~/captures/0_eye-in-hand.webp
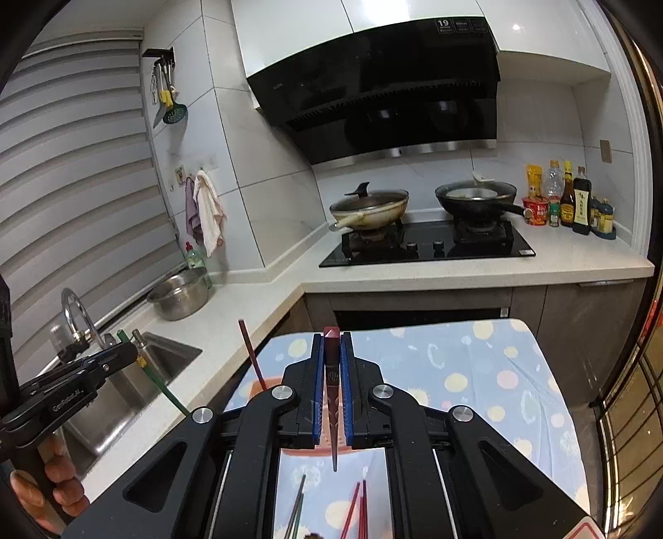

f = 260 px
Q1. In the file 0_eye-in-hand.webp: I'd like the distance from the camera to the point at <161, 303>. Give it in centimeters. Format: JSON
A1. {"value_cm": 77.3}

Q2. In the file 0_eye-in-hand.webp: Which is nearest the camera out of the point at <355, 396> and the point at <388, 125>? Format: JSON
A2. {"value": "point at <355, 396>"}

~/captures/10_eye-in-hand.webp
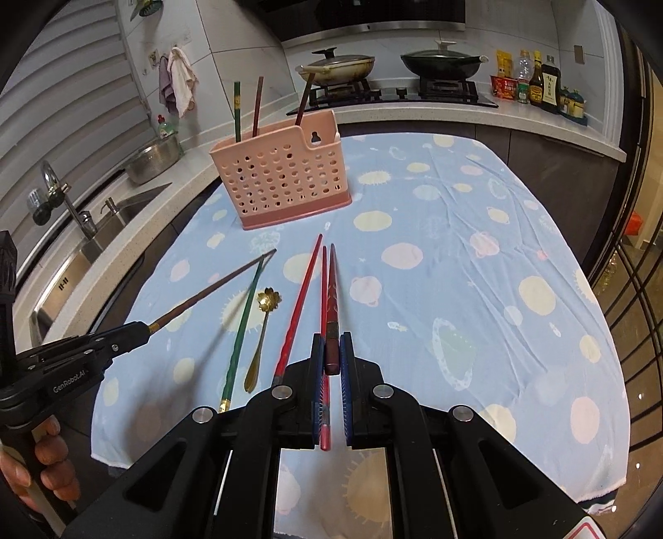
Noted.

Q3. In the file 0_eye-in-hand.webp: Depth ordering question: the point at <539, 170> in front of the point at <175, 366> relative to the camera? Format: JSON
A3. {"value": false}

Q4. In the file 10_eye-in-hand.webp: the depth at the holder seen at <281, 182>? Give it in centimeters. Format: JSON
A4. {"value_cm": 34.7}

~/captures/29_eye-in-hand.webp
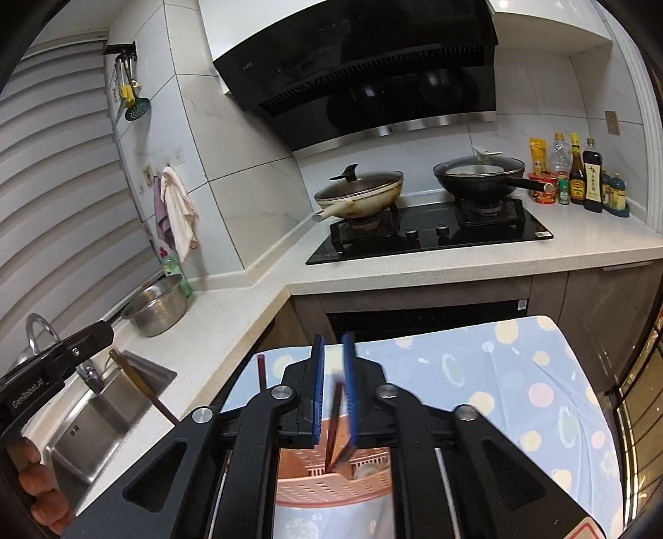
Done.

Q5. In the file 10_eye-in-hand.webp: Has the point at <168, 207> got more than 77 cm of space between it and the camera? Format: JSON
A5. {"value": false}

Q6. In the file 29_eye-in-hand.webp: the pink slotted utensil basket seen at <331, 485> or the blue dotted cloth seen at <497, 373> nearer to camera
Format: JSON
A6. {"value": "pink slotted utensil basket"}

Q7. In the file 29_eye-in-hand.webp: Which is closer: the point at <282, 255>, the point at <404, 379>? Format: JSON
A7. {"value": "point at <404, 379>"}

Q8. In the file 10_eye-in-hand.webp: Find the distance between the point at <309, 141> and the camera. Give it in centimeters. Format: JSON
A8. {"value_cm": 35.9}

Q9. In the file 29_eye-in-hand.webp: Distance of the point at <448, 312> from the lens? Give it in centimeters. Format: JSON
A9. {"value_cm": 63.0}

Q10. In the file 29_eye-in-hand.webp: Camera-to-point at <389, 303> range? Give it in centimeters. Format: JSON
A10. {"value_cm": 66.5}

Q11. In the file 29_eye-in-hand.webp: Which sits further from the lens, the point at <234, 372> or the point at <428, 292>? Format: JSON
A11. {"value": "point at <428, 292>"}

